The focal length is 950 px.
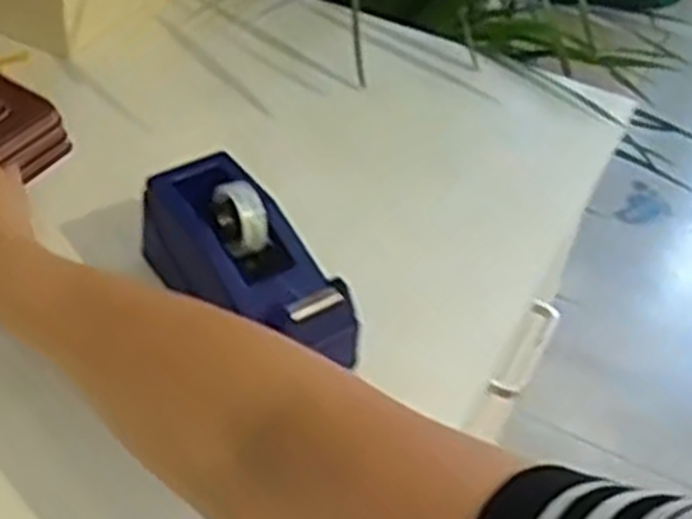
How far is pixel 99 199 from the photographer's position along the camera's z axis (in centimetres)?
66.0

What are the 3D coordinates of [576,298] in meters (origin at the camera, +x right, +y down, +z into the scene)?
(0.421, 0.072, 1.799)

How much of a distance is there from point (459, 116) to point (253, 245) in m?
0.285

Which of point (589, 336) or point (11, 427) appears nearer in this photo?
point (11, 427)

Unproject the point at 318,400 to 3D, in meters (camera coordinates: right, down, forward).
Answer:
(-0.011, 0.053, 0.357)

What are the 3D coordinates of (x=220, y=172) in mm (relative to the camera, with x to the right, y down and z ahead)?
(-76, -52, 564)

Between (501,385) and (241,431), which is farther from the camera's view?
(501,385)

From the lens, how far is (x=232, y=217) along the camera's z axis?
0.534 meters

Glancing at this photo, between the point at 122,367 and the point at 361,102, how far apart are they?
15.58 inches

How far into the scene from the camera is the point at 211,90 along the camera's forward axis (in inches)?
29.95

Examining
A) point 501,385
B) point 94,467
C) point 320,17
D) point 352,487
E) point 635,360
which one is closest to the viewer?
point 352,487

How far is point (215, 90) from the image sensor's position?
761mm

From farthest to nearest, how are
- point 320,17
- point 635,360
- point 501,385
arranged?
1. point 635,360
2. point 320,17
3. point 501,385

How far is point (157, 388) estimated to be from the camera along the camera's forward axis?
0.397m

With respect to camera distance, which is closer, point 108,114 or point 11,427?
point 11,427

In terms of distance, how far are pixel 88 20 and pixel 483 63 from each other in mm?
327

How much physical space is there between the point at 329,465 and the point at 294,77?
0.478 m

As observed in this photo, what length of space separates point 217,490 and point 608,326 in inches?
59.15

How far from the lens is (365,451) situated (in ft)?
1.136

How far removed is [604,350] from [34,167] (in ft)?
4.427

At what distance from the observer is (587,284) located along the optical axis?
1.799m

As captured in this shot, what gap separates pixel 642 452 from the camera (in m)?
1.474

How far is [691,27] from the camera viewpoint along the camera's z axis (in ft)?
8.563
